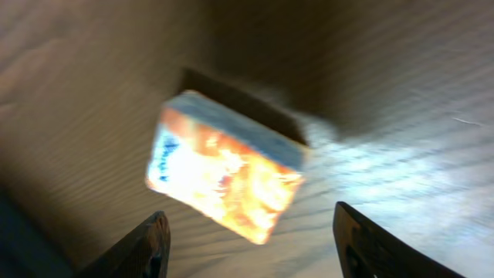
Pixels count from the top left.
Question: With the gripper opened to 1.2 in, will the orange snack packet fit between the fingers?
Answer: Nope

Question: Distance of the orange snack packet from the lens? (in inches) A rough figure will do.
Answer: 5

